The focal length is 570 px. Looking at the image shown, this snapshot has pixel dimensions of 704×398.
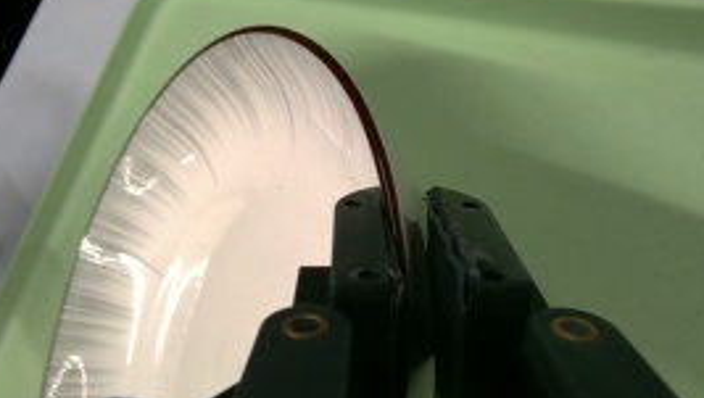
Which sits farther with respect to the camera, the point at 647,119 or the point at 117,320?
the point at 117,320

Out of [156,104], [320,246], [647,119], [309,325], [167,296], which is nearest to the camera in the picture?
[309,325]

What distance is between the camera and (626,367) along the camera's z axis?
61mm

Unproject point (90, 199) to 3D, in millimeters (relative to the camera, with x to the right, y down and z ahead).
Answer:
(-132, 0, 288)

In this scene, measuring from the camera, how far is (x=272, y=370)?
62 millimetres

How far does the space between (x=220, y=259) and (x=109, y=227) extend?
46 millimetres

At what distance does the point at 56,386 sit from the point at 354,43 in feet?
0.529

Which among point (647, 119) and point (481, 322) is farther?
point (647, 119)

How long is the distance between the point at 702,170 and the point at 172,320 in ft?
0.563

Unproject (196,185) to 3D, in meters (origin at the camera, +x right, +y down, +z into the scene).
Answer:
(-0.055, -0.005, 0.200)

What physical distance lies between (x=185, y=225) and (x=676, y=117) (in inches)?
6.15

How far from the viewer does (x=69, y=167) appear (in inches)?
11.73

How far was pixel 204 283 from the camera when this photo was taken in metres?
0.203

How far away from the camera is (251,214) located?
0.187m

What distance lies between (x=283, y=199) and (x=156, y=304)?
0.074 meters

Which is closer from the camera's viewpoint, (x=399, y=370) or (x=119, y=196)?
(x=399, y=370)

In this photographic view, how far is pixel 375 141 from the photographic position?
3.77 inches

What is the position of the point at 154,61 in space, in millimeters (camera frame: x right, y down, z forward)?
(-98, -68, 281)

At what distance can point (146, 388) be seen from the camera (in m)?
0.205

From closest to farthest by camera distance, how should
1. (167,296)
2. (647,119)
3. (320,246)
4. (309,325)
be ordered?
(309,325) < (647,119) < (320,246) < (167,296)

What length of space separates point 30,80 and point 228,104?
0.980ft

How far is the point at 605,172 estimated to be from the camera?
4.98 inches

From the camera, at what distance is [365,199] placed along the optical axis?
101mm
